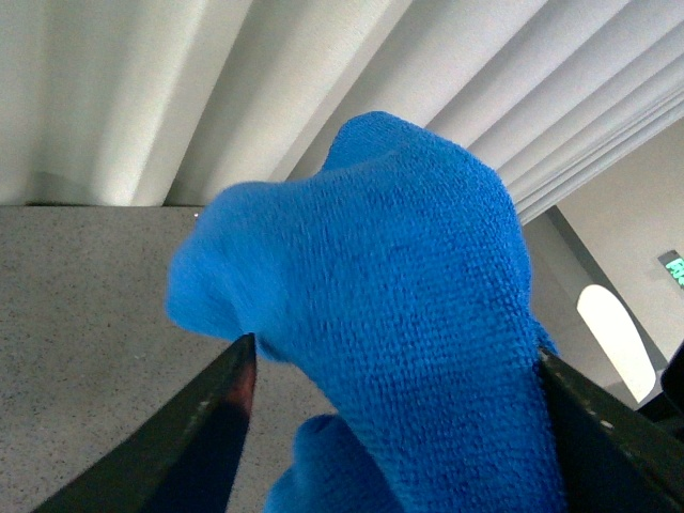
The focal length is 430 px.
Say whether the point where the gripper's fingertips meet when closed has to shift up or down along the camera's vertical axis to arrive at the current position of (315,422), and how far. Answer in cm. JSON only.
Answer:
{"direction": "down", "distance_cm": 2.3}

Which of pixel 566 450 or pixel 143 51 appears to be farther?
pixel 143 51

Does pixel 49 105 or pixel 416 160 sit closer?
pixel 416 160

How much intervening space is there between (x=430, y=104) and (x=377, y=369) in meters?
0.53

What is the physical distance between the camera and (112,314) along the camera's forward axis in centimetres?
44.3

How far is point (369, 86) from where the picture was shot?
54.5 cm

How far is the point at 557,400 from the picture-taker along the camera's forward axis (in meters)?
0.08

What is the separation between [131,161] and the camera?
0.47m

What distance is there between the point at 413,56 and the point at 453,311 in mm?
489

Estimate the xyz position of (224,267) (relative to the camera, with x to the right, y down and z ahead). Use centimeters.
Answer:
(-3.0, 0.1, 11.0)

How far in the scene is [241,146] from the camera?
537 millimetres

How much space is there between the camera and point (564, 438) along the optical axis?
80mm

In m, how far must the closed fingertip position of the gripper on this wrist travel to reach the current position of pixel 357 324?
0.01

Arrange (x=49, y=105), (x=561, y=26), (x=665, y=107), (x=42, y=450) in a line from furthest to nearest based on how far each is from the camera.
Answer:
(x=665, y=107)
(x=561, y=26)
(x=49, y=105)
(x=42, y=450)

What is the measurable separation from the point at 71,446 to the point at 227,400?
14.72 inches

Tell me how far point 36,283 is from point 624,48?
2.693 feet

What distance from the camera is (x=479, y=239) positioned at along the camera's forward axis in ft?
0.32

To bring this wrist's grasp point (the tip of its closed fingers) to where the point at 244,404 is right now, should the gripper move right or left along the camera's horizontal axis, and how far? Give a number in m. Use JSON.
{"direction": "left", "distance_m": 0.029}

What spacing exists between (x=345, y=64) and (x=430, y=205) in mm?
379

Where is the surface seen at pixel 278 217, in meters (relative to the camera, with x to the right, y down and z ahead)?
(-0.016, -0.011, 0.107)

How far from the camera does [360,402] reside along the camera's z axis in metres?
0.09

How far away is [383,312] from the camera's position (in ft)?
0.30

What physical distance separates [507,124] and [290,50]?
1.443 ft

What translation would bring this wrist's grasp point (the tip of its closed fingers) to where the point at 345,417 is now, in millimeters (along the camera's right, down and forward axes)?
(-8, 10, -14)

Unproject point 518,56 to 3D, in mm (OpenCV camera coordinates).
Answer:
(233, -271, 555)

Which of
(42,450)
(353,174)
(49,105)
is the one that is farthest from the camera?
(49,105)

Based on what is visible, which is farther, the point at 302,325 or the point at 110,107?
the point at 110,107
